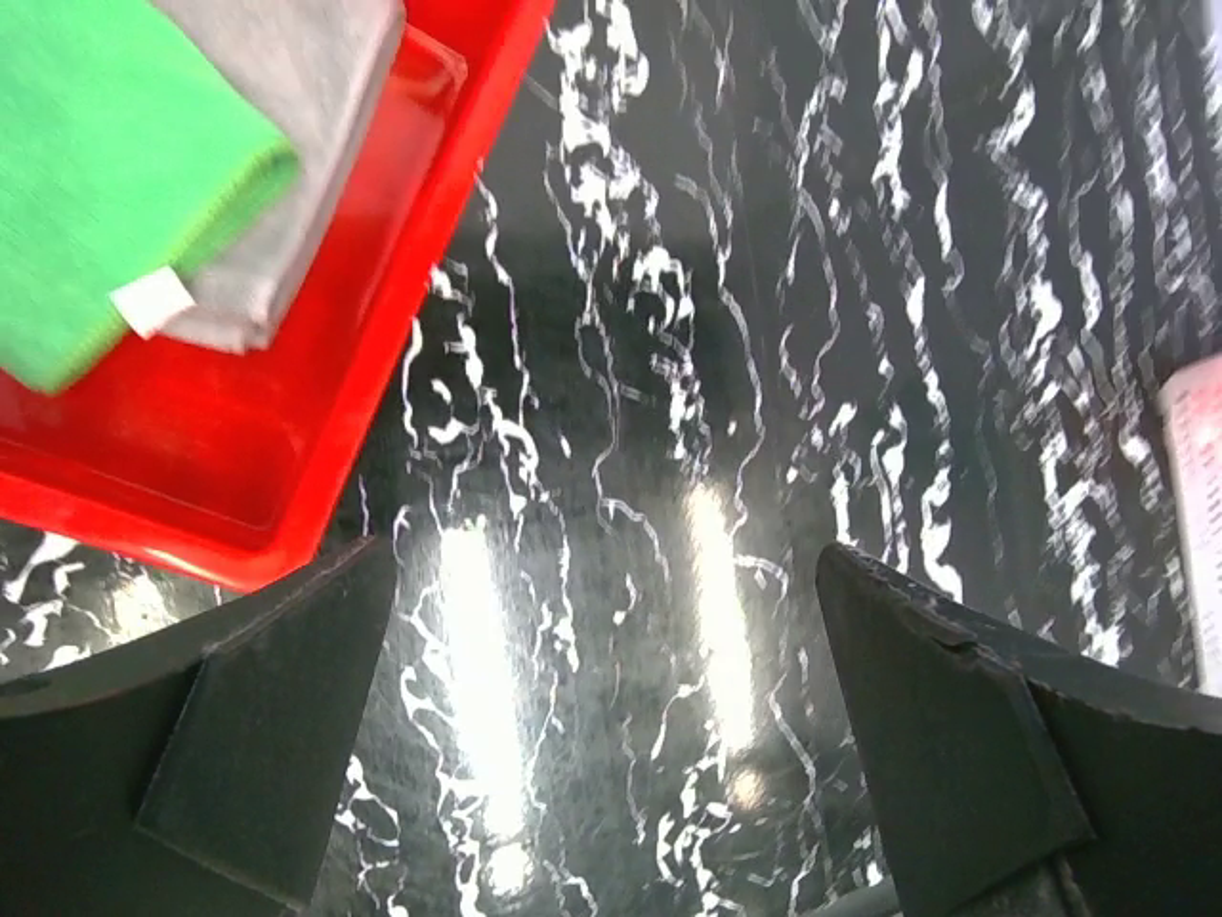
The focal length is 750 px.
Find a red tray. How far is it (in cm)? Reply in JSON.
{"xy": [193, 459], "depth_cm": 31.9}
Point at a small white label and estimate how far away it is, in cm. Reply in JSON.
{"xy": [149, 300], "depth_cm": 28.3}
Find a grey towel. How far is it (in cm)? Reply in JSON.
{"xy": [312, 62], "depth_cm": 32.6}
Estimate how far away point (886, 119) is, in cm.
49.1
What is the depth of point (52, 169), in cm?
27.1
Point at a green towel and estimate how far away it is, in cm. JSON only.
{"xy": [138, 163], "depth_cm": 28.0}
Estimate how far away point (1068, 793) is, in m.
0.068
